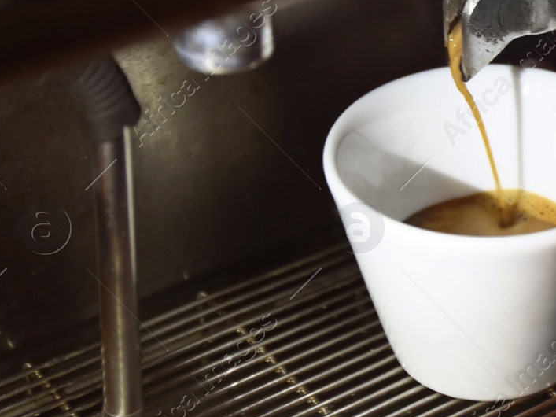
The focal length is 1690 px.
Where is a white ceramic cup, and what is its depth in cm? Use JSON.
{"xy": [470, 276], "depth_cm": 39.4}
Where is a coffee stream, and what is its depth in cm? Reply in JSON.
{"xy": [495, 201], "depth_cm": 45.7}
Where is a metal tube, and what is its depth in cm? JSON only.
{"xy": [118, 299], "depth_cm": 40.4}
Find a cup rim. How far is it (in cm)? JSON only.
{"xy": [474, 239], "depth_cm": 38.9}
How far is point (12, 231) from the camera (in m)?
0.443
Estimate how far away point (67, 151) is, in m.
0.443
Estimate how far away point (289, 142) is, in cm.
48.3
